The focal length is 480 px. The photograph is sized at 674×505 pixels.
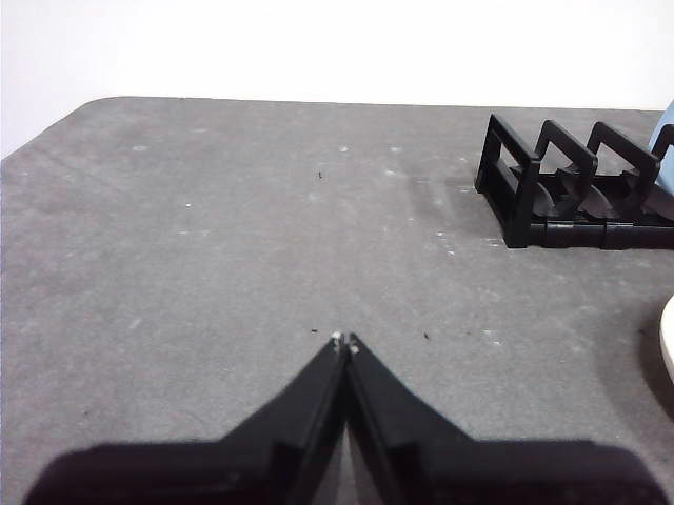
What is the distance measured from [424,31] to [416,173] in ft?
0.98

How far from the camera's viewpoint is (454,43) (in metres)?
0.72

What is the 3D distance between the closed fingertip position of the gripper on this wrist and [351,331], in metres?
0.18

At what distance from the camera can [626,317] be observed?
334 millimetres

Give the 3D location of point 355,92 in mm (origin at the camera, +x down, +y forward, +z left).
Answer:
(-254, 752, -16)

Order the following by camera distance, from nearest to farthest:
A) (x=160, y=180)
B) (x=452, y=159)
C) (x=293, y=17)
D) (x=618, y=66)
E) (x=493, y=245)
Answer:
(x=493, y=245), (x=160, y=180), (x=452, y=159), (x=293, y=17), (x=618, y=66)

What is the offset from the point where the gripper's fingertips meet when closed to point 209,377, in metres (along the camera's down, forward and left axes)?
(0.044, 0.141, 0.077)

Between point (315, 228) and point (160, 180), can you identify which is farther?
point (160, 180)

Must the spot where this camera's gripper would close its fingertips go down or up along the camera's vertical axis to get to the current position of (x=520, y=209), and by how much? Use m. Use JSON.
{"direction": "up", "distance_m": 0.062}

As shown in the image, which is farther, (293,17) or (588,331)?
(293,17)

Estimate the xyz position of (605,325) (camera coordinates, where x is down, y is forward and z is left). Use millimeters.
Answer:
(49, 326, -176)

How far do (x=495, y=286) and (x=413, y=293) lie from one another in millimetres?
64

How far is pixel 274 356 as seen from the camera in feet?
0.95

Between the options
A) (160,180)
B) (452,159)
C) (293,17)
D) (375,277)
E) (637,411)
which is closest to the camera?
(637,411)

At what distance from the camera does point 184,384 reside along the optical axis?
0.27m

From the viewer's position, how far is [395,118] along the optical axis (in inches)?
27.30

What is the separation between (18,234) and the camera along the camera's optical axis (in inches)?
15.40

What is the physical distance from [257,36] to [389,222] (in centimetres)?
42.9

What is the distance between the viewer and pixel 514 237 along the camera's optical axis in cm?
40.4

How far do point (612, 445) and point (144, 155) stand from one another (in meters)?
0.51

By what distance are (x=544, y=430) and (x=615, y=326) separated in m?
0.12

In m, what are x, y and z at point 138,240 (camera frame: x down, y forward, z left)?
(-0.010, 0.391, 0.168)

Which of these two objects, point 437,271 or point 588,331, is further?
point 437,271

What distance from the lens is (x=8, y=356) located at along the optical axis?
0.28 m

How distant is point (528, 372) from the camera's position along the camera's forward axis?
0.29m

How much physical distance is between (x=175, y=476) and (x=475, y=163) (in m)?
0.55

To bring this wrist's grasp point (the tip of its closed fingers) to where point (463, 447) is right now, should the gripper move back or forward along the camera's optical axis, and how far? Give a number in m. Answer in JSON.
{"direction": "back", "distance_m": 0.076}
